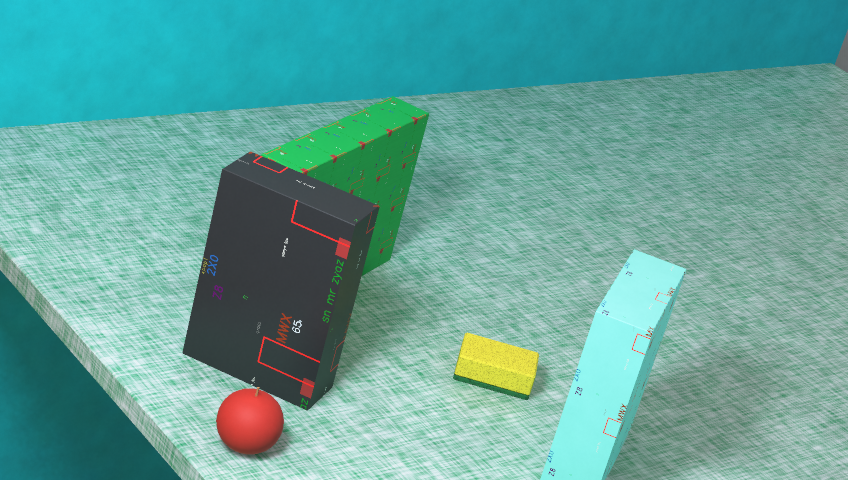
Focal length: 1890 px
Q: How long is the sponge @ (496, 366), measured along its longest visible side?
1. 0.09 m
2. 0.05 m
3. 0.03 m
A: 1.
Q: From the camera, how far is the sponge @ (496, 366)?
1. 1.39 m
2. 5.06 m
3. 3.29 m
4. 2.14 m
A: 4.
